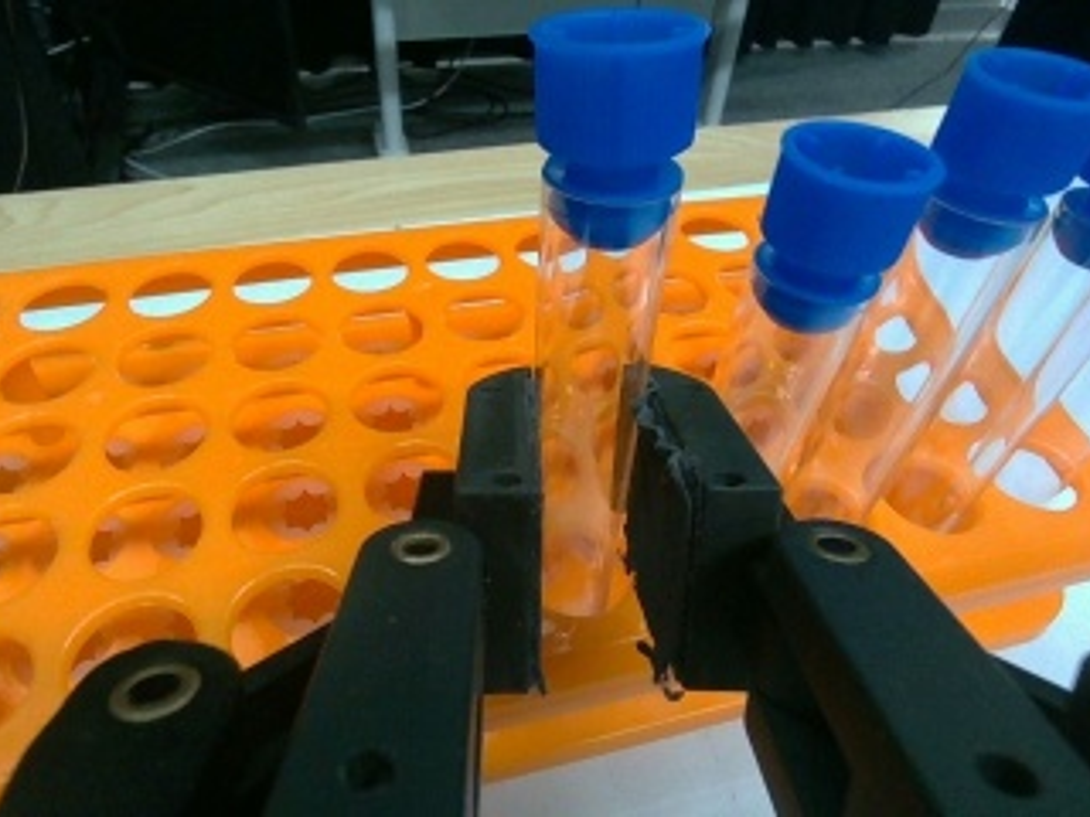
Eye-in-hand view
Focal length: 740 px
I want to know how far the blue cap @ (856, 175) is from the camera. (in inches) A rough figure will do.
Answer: around 3 inches
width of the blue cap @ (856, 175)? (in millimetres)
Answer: around 15 millimetres
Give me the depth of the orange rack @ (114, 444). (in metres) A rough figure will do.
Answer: around 0.14 metres
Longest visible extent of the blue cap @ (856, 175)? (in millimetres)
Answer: around 23 millimetres
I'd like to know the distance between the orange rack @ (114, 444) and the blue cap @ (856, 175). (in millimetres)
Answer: around 130 millimetres
